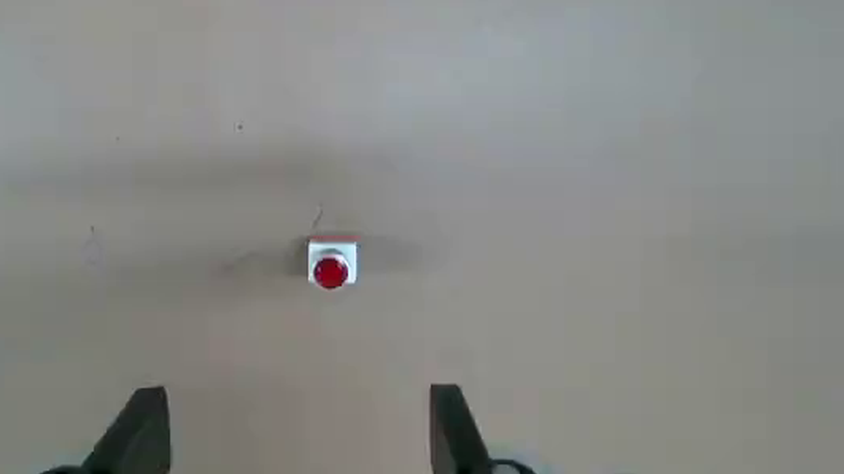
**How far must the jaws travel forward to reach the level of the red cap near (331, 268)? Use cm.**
29.0

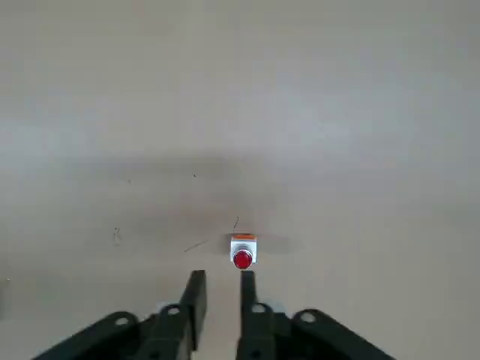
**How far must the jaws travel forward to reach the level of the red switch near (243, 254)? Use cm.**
22.2

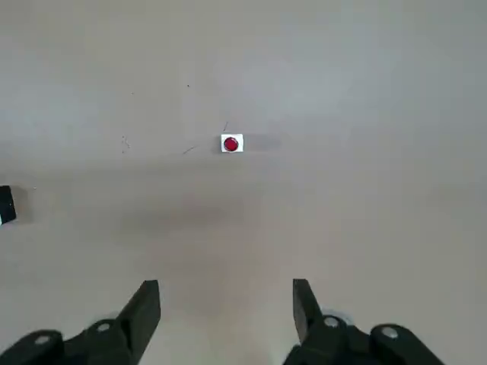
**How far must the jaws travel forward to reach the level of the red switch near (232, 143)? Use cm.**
33.0

